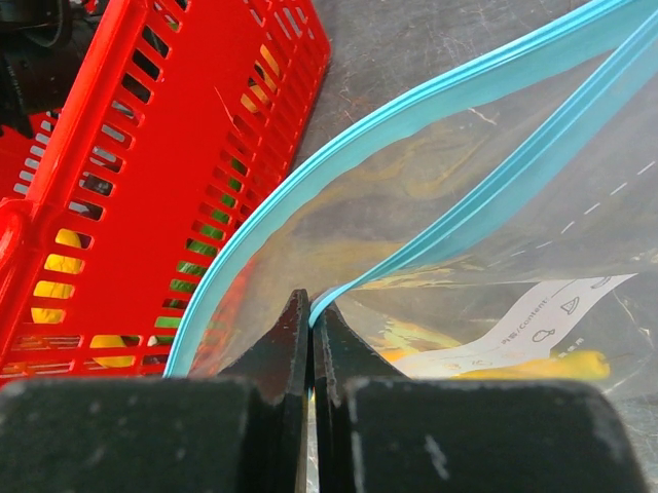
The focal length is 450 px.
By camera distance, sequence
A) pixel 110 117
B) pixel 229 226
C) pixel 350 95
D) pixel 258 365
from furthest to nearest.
pixel 350 95 > pixel 229 226 > pixel 110 117 > pixel 258 365

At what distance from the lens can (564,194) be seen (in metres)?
0.344

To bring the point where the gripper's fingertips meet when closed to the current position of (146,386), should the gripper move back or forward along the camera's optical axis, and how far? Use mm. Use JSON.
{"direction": "back", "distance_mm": 116}

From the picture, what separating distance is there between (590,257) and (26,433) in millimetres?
369

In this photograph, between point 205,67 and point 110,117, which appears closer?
point 110,117

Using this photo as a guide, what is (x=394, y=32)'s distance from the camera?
438 millimetres

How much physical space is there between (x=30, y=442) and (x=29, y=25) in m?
0.333

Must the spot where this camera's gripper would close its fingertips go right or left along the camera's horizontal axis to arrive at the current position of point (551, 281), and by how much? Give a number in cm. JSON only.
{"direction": "right", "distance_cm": 17.1}

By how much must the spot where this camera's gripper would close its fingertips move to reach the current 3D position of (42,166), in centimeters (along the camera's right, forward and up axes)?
(-13.8, 6.8, 5.7)

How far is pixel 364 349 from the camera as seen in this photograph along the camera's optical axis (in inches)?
3.72

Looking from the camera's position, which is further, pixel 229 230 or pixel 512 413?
pixel 229 230

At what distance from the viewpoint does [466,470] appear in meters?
0.030

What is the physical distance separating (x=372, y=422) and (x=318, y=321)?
3.24 inches

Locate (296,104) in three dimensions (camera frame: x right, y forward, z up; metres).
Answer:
(-0.031, 0.422, 0.135)

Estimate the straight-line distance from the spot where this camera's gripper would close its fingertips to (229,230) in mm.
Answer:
239

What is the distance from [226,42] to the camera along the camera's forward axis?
0.314 metres

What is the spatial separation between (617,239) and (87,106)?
357 mm

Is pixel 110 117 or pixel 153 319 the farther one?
pixel 153 319

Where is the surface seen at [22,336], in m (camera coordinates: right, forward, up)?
(-0.161, 0.226, -0.047)

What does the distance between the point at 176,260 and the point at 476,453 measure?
12.52 inches

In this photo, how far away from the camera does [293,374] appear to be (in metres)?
0.081

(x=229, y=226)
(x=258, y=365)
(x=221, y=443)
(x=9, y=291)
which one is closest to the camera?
(x=221, y=443)

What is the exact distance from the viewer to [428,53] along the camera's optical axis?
0.414 m

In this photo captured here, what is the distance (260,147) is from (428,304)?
0.193 m

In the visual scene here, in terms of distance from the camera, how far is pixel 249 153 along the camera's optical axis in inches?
14.75

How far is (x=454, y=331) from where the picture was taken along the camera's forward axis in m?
0.340

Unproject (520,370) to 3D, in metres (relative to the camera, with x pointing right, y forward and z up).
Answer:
(0.137, 0.319, -0.088)
